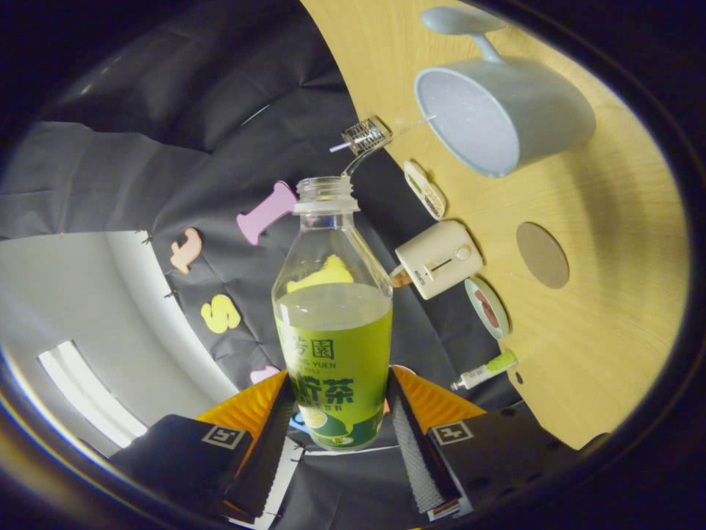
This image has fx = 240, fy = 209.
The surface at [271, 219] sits 33.4 in from the camera.
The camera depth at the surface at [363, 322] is 3.9 in.
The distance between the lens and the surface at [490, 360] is 29.4 in.
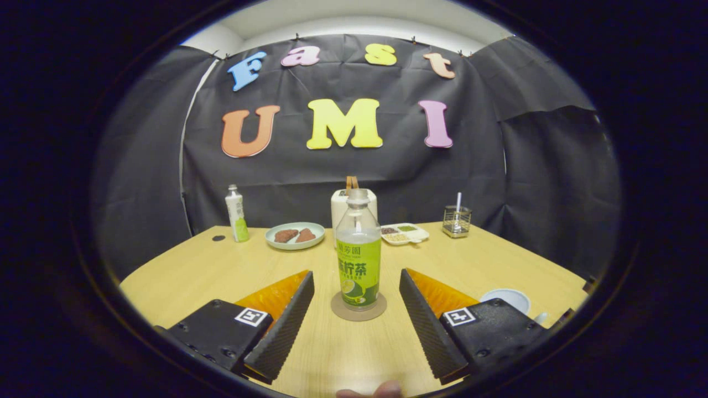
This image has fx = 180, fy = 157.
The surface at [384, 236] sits 21.4 in from the camera.
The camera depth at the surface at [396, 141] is 29.8 in.
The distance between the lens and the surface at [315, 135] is 28.7 in.
